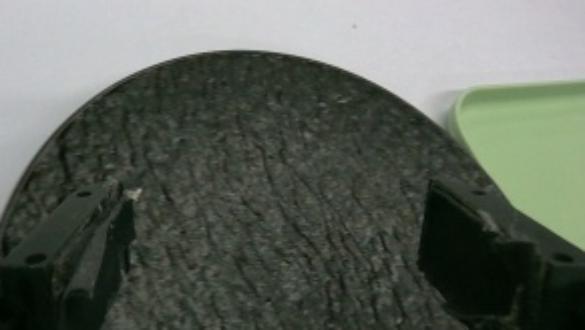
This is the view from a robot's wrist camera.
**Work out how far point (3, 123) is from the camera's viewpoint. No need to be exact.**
163mm

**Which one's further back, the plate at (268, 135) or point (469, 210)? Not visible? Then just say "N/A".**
the plate at (268, 135)

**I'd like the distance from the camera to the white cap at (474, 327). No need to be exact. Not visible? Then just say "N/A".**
N/A

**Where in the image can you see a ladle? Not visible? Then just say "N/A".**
N/A

